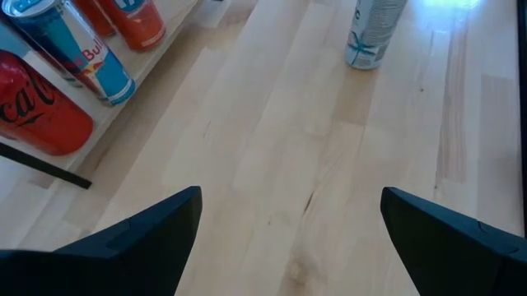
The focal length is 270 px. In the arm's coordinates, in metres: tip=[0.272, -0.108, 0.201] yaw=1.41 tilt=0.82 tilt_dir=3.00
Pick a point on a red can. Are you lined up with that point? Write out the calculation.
Red can: at (43, 119)
Where the gripper would land if it went straight down: (280, 253)
Offset right in the image ≈ -0.238 m
Offset up in the image ≈ 0.116 m
Image right, in the arm's axes = (cos(yaw), sin(yaw)) = (cos(1.41), sin(1.41)) = (0.160, 0.987)
Image up, in the arm's axes = (-sin(yaw), cos(yaw)) = (-0.987, 0.160)
Move = offset right × image right + offset up × image up = -0.238 × (0.160, 0.987) + 0.116 × (-0.987, 0.160) = (-0.153, -0.216) m
New position = tip + move = (0.272, -0.108) + (-0.153, -0.216) = (0.119, -0.324) m
Distance to move = √((-0.153)² + (-0.216)²) = 0.265 m
Lined up (within 0.02 m)? 0.265 ≥ 0.02, so no
